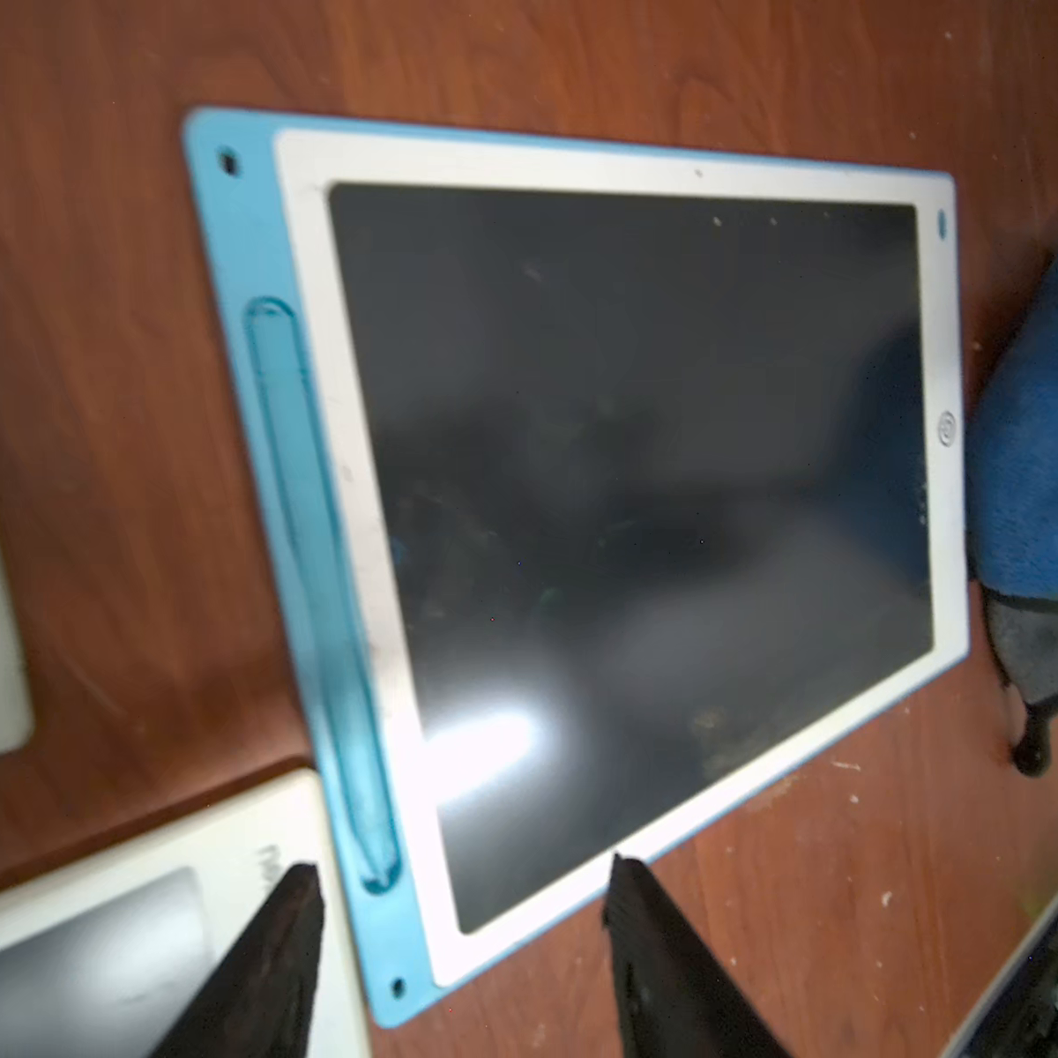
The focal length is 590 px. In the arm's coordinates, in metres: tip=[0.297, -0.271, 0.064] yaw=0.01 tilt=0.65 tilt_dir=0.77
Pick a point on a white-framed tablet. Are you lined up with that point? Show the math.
White-framed tablet: at (69, 967)
Spot straight below the gripper: (372, 773)
Gap right in the image ≈ -0.059 m
Gap up in the image ≈ -0.024 m
Image right, in the arm's axes = (cos(yaw), sin(yaw)) = (cos(0.01), sin(0.01)) = (1.000, 0.010)
Image up, in the arm's axes = (-sin(yaw), cos(yaw)) = (-0.010, 1.000)
Move = gap right × image right + gap up × image up = -0.059 × (1.000, 0.010) + (-0.024) × (-0.010, 1.000) = (-0.059, -0.025) m
New position = tip + move = (0.297, -0.271) + (-0.059, -0.025) = (0.238, -0.296) m
Length of the move = √((-0.059)² + (-0.025)²) = 0.064 m
Lined up (within 0.02 m)? 0.064 ≥ 0.02, so no
